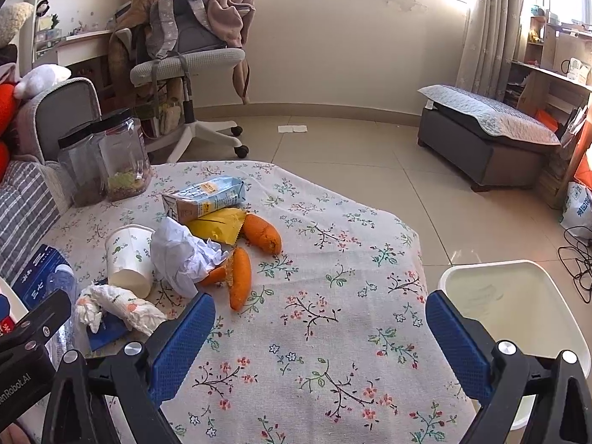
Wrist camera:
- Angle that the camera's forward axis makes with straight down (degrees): 51 degrees
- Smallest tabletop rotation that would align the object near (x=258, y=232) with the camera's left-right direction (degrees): 49 degrees
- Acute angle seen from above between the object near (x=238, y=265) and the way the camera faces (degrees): 6 degrees
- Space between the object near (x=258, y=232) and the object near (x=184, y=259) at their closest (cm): 3.9 cm
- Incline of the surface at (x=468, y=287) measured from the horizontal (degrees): 85 degrees
